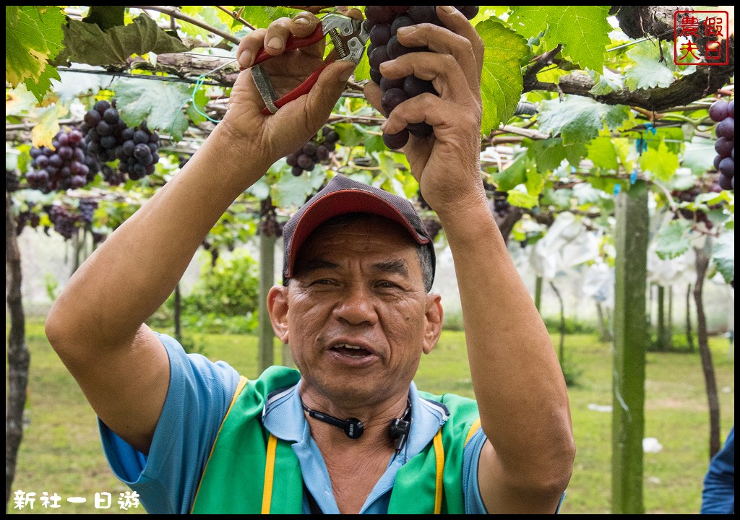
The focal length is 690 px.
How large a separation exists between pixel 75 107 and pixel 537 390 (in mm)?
3665

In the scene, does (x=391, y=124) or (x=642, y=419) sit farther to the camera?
(x=642, y=419)

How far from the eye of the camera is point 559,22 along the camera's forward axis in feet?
4.99

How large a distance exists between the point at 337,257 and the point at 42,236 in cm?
2078

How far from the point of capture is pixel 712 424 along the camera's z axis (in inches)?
257

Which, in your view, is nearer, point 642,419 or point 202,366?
point 202,366

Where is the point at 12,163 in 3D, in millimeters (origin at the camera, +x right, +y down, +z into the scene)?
(-3009, -812, 5820)

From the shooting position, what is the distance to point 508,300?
4.72 ft

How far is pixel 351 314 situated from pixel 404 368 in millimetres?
231

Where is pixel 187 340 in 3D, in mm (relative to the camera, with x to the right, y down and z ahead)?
(-4082, 1802, 15461)

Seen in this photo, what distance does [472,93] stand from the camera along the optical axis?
1317mm

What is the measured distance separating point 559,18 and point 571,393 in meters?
11.5

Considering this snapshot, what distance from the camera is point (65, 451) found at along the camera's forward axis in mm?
7977

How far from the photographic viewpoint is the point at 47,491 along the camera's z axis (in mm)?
6523

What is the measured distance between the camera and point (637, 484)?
16.0 feet

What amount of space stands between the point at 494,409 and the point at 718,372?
16548 mm

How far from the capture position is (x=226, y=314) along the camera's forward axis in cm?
2216

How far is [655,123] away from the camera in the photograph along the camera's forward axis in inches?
96.6

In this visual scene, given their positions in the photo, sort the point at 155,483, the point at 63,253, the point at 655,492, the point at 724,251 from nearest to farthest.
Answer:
the point at 155,483 < the point at 724,251 < the point at 655,492 < the point at 63,253

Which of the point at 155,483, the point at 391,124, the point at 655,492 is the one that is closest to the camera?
the point at 391,124

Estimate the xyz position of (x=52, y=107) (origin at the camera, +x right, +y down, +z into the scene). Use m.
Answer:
(-1.56, -0.75, 3.39)

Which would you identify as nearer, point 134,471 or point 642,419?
point 134,471

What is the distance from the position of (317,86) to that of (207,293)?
21.6 metres
